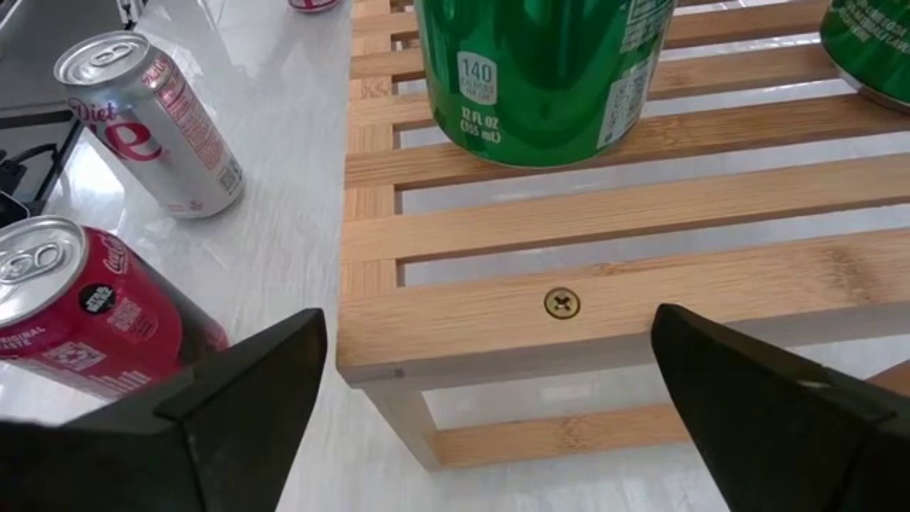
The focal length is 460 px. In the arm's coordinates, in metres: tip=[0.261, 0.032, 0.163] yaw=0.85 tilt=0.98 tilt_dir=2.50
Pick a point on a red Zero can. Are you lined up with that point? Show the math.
Red Zero can: at (103, 327)
Going straight down, the gripper lands at: (500, 347)
Offset right in the image ≈ -0.170 m
Offset up in the image ≈ 0.041 m
Image right, in the arm's axes = (cos(yaw), sin(yaw)) = (cos(0.85), sin(0.85)) = (0.660, 0.751)
Image up, in the arm's axes = (-sin(yaw), cos(yaw)) = (-0.751, 0.660)
Move = offset right · image right + offset up · image up = -0.170 · (0.660, 0.751) + 0.041 · (-0.751, 0.660) = (-0.143, -0.101) m
Goal = tip + move = (0.261, 0.032) + (-0.143, -0.101) = (0.118, -0.069) m
Distance to move = √((-0.143)² + (-0.101)²) = 0.175 m
Lined up (within 0.02 m)? 0.175 ≥ 0.02, so no
